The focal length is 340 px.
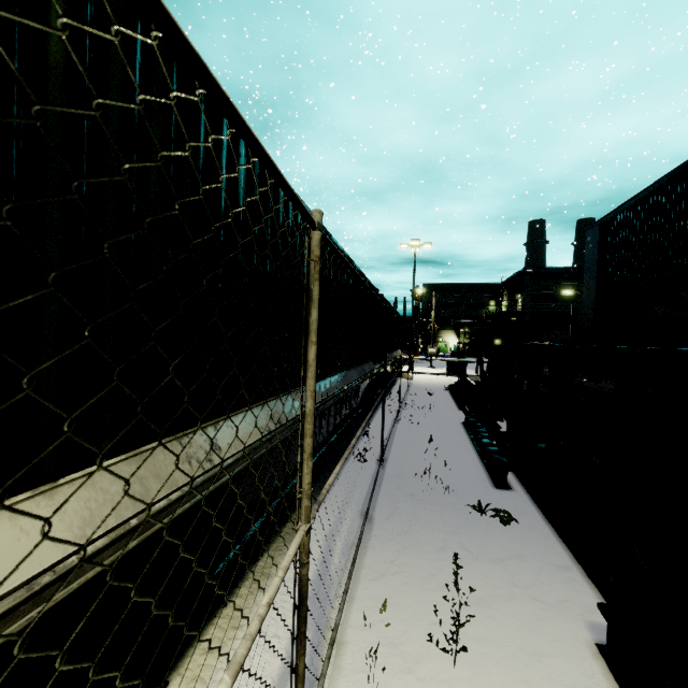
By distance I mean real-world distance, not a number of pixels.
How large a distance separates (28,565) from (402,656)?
2754 mm

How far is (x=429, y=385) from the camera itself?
19625mm

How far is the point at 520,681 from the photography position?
2.57 metres

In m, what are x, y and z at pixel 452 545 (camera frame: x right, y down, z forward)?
(1.33, 2.48, 4.24)

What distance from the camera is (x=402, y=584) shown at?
140 inches

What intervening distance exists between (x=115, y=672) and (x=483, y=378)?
56.6ft

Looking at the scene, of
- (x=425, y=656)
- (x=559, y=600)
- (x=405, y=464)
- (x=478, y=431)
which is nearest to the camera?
(x=425, y=656)

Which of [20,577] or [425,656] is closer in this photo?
[20,577]

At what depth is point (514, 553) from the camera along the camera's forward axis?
4.14 m

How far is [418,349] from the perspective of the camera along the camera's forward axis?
157 ft

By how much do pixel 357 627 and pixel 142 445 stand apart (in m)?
2.48

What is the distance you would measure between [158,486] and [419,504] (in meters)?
4.38

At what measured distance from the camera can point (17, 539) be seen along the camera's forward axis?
1.25 m

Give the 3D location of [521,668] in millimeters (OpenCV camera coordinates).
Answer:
(1386, 2525, 2680)

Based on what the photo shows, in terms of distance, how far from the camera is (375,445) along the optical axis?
7.77m

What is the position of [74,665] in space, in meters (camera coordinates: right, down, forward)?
(-0.42, 0.50, 0.53)

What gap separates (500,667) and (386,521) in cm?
217

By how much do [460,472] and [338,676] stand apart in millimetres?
4720

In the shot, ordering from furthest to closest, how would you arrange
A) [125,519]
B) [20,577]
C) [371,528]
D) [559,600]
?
[371,528]
[559,600]
[125,519]
[20,577]

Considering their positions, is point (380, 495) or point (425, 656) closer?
point (425, 656)

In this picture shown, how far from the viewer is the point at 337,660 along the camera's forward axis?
105 inches

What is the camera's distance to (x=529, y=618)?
125 inches

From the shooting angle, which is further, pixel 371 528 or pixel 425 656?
pixel 371 528
